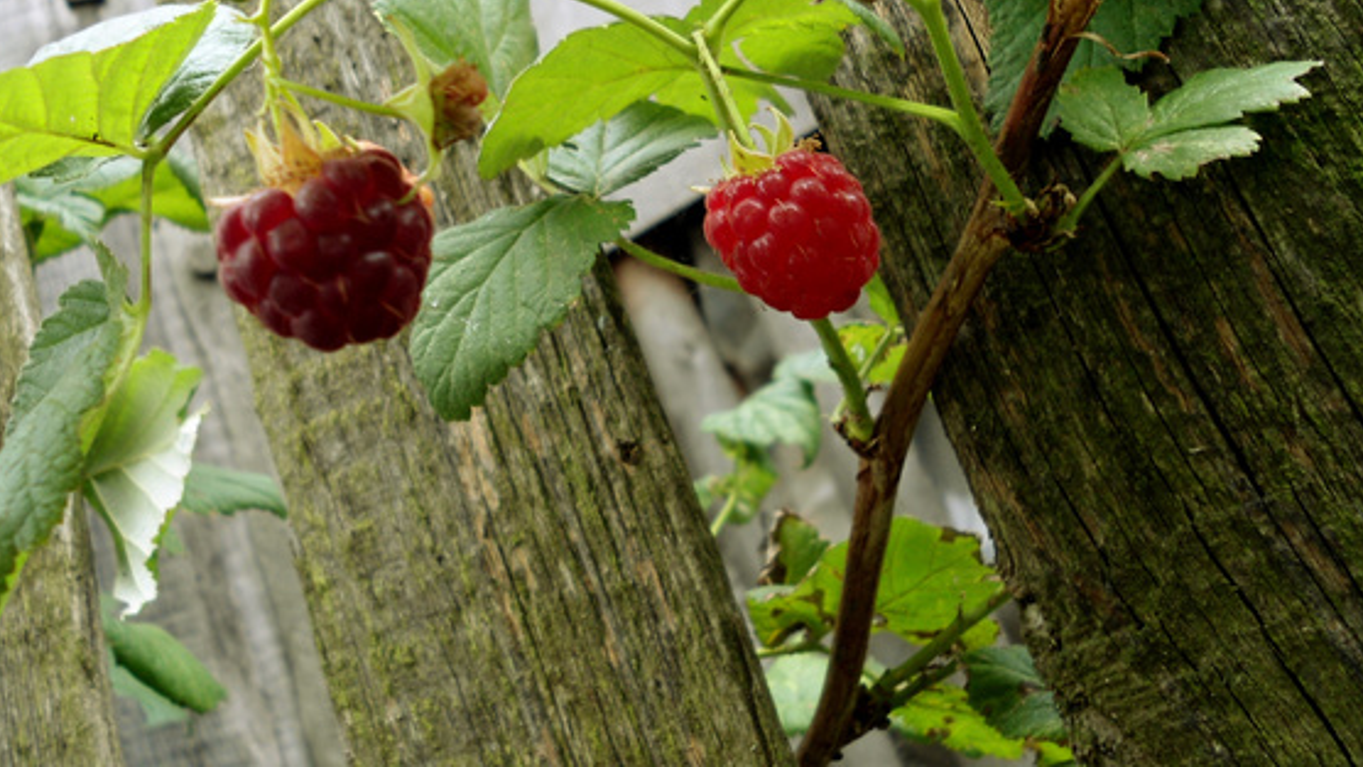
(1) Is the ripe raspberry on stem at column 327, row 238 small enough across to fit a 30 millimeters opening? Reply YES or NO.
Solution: YES
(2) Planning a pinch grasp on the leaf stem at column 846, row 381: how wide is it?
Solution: 2 millimeters
